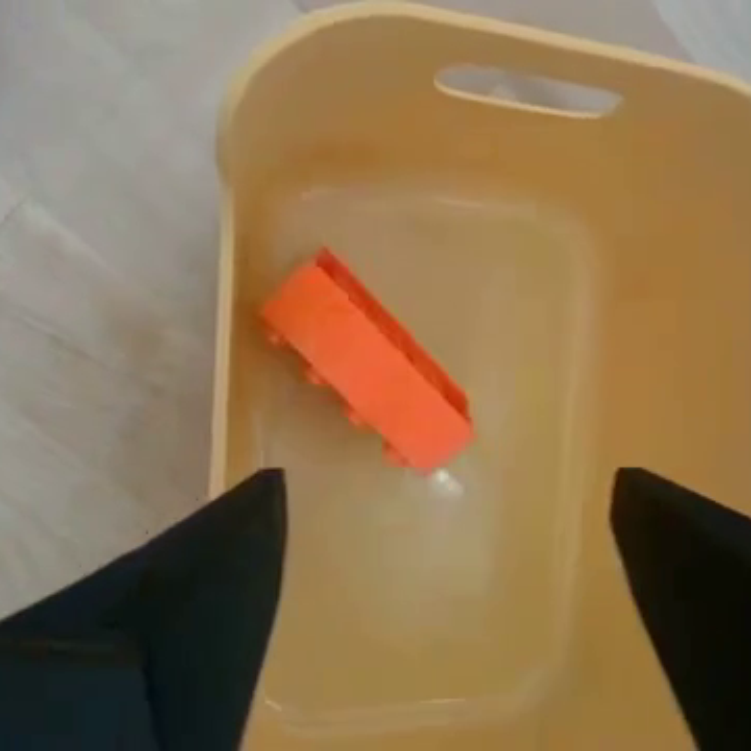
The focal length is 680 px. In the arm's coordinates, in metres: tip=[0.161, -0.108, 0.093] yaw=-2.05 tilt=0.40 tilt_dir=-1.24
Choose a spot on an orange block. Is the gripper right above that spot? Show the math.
Orange block: at (366, 391)
Going straight down, the gripper lands at: (327, 414)
Error right in the picture ~ 0.003 m
Error up in the picture ~ 0.010 m
Picture right, in the arm's axes = (cos(yaw), sin(yaw)) = (cos(-2.05), sin(-2.05)) = (-0.461, -0.887)
Picture up, in the arm's axes = (-sin(yaw), cos(yaw)) = (0.887, -0.461)
Move = error right * picture right + error up * picture up = 0.003 * (-0.461, -0.887) + 0.010 * (0.887, -0.461) = (0.007, -0.007) m
New position = tip + move = (0.161, -0.108) + (0.007, -0.007) = (0.168, -0.115) m
Distance to move = sqrt(0.007**2 + (-0.007)**2) = 0.010 m
Lined up (within 0.02 m)? 0.010 < 0.02, so yes
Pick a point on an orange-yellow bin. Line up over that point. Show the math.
Orange-yellow bin: at (695, 272)
Going straight down, the gripper lands at: (327, 414)
Error right in the picture ~ 0.093 m
Error up in the picture ~ 0.042 m
Picture right, in the arm's axes = (cos(yaw), sin(yaw)) = (cos(-2.05), sin(-2.05)) = (-0.461, -0.887)
Picture up, in the arm's axes = (-sin(yaw), cos(yaw)) = (0.887, -0.461)
Move = error right * picture right + error up * picture up = 0.093 * (-0.461, -0.887) + 0.042 * (0.887, -0.461) = (-0.006, -0.102) m
New position = tip + move = (0.161, -0.108) + (-0.006, -0.102) = (0.155, -0.210) m
Distance to move = sqrt((-0.006)**2 + (-0.102)**2) = 0.102 m
Already lined up (within 0.02 m)? 0.102 >= 0.02, so no
